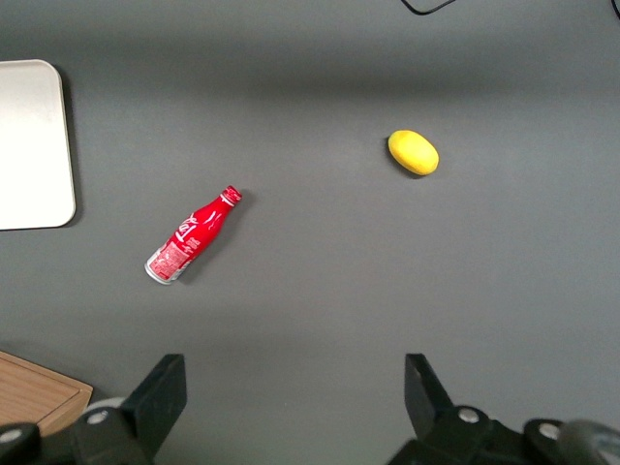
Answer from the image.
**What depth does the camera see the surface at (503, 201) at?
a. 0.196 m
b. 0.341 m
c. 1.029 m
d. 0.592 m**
d

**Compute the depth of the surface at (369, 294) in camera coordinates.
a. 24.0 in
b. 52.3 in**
a

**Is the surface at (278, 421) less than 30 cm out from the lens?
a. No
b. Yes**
a

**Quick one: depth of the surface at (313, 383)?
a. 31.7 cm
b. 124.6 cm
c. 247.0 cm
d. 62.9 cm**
d

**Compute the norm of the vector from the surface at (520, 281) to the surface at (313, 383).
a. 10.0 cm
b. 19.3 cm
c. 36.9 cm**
c

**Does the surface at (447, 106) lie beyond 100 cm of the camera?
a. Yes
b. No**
b

